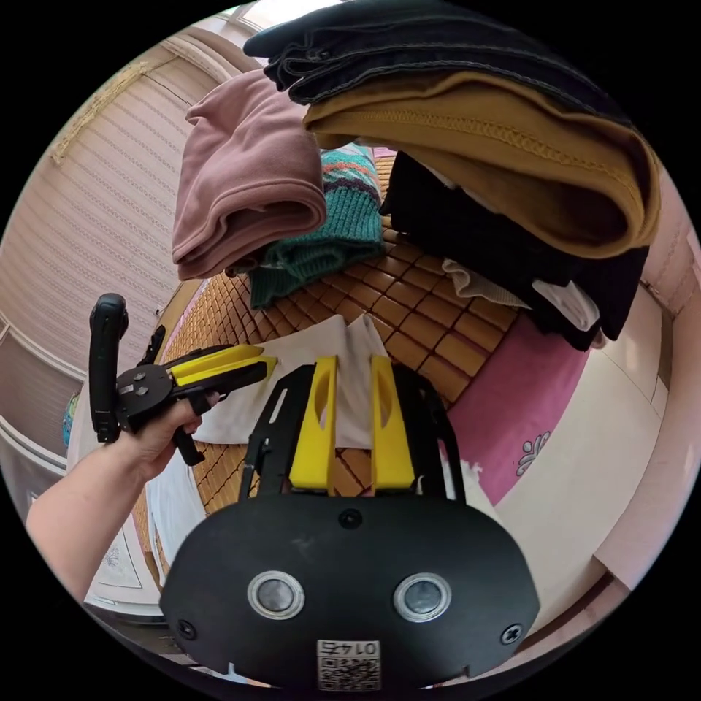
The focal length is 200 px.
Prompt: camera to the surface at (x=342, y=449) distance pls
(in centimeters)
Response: Roughly 14.3 centimeters from the viewpoint.

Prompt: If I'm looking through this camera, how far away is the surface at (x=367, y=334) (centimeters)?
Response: Around 16.0 centimeters.

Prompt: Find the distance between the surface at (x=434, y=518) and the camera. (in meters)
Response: It's roughly 0.041 meters from the lens.

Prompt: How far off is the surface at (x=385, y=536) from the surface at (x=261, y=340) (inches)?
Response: Around 9.6 inches, point to point.

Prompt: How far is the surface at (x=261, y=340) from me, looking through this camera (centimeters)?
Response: Looks like 24.3 centimeters.

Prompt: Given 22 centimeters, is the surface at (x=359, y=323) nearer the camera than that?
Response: yep

